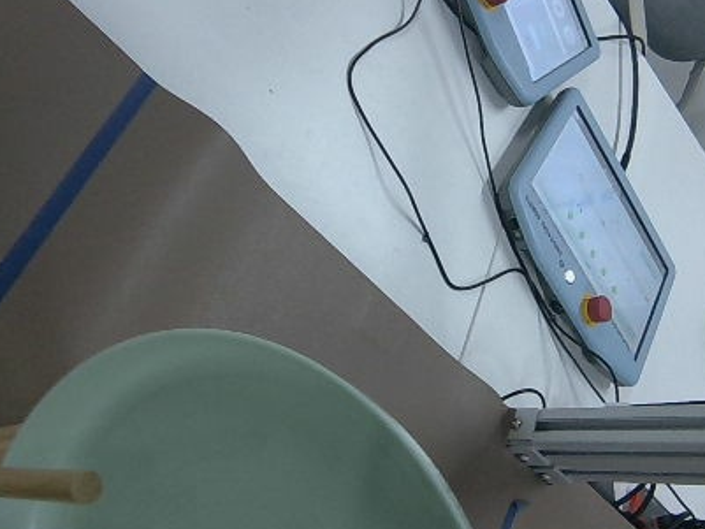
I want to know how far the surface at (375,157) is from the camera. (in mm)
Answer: I'd estimate 719 mm.
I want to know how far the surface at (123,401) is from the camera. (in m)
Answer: Depth: 0.269 m.
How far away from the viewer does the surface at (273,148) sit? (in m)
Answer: Estimated at 0.640 m.
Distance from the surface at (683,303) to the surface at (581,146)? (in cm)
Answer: approx 32.1 cm
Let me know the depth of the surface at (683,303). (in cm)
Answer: It's 110.1 cm away.
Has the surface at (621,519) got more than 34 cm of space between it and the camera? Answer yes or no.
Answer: Yes.
